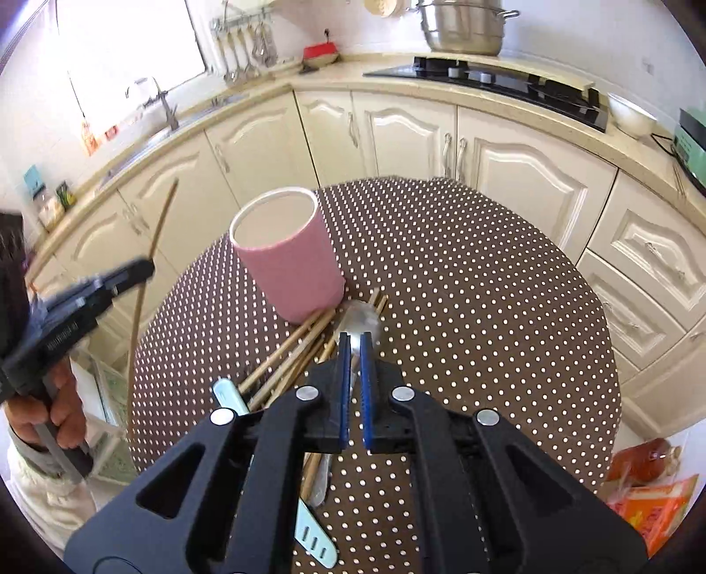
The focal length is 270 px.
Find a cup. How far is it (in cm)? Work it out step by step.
Pixel: (268, 224)
Edges: (262, 194), (316, 309)
Size in pixels = sqrt((316 - 262)^2 + (309 - 194)^2) = 127 px
Real size ≈ 11.8 cm
Distance from the camera = focal length * real size / size in pixels = 270 * 11.8 / 127 = 25.1 cm
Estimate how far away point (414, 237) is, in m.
0.316
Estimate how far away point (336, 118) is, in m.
0.920
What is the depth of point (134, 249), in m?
0.880
